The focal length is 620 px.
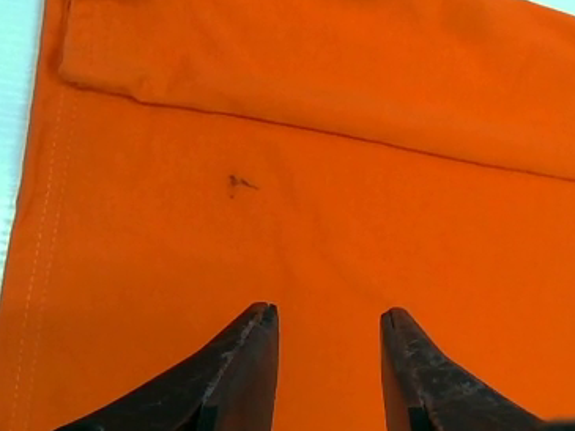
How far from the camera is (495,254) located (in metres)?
0.354

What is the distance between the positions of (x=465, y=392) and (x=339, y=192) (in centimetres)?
24.3

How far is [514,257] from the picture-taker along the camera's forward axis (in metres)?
0.358

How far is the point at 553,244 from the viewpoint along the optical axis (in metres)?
0.368

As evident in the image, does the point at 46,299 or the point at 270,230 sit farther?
the point at 270,230

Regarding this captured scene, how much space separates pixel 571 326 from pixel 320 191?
0.185 meters

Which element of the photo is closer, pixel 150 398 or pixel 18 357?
pixel 150 398

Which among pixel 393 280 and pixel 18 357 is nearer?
pixel 18 357

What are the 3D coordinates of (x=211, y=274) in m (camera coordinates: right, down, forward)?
(-0.036, 0.029, 0.303)

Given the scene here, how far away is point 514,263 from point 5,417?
0.907ft

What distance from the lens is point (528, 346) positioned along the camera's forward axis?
0.355m

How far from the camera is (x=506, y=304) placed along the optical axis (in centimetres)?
35.4

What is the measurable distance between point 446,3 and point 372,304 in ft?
0.583

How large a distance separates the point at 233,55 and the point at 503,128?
16.3 cm

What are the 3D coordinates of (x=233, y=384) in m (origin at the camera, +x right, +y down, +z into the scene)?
(-0.008, 0.026, 0.096)

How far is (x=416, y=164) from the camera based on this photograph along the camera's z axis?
343 mm

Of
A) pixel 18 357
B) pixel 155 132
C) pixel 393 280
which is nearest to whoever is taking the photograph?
pixel 18 357

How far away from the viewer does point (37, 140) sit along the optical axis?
28.6cm

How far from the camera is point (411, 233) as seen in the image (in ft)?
1.110

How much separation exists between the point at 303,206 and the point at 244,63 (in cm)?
7.7

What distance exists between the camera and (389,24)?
34.2 centimetres

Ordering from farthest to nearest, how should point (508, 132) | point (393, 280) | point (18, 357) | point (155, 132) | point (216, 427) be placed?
point (508, 132) → point (393, 280) → point (155, 132) → point (18, 357) → point (216, 427)

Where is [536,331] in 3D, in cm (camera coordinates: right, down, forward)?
(15.2, 7.0, 35.8)
